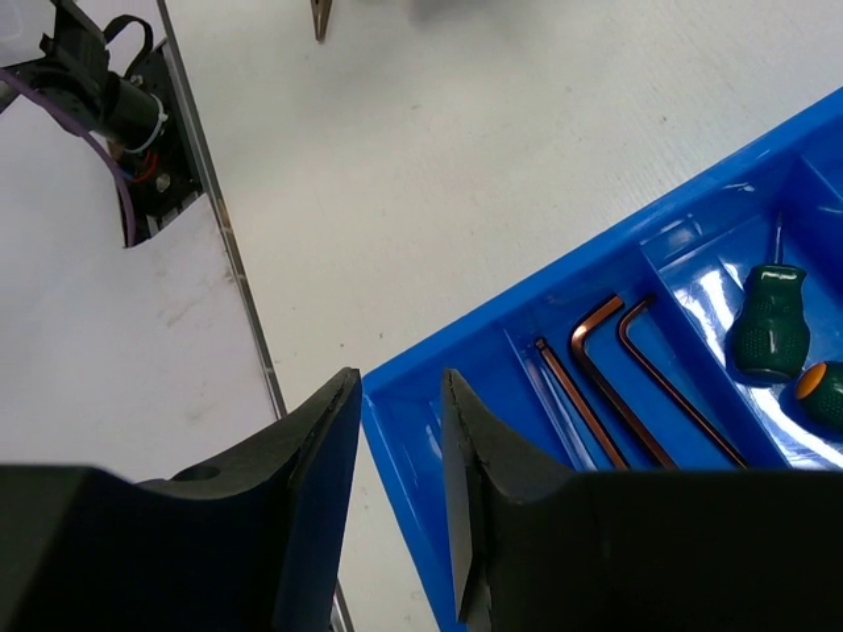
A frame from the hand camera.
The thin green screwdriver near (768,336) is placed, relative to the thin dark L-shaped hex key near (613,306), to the right in this shot.
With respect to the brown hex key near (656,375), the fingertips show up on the left side of the frame.
